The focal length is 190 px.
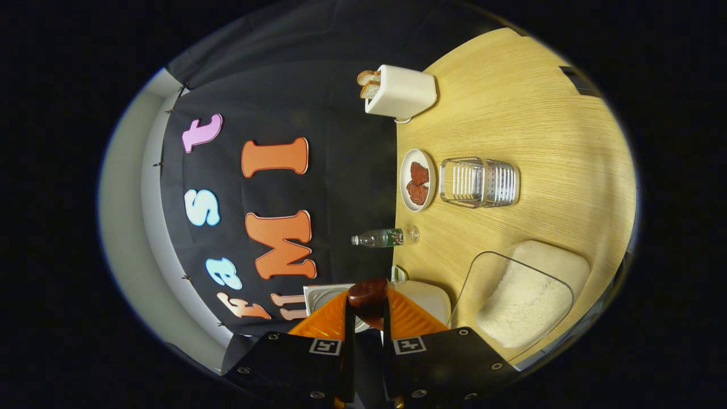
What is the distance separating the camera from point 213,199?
60.4 cm

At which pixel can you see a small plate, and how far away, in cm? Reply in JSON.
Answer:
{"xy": [417, 179], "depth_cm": 50.1}

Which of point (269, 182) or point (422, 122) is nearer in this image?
point (422, 122)

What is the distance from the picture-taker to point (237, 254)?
2.233ft

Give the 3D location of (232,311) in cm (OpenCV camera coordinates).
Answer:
(-81.1, 71.6, 71.8)

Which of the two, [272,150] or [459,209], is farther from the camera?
[272,150]

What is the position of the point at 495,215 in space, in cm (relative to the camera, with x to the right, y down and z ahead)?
(23.3, 1.4, 26.4)

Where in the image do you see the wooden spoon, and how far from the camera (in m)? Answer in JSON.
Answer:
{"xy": [368, 294], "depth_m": 0.102}

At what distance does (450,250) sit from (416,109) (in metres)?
0.42

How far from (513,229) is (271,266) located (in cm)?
89.2

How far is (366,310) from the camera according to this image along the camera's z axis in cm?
10.2

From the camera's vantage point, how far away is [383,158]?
28.63 inches

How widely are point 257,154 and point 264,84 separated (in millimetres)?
392

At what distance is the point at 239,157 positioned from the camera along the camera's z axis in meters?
0.61

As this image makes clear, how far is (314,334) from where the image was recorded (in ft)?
0.22

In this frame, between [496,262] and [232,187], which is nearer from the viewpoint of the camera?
[496,262]

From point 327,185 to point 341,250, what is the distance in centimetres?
33.1

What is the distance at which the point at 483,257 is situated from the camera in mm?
294

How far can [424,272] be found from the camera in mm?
545
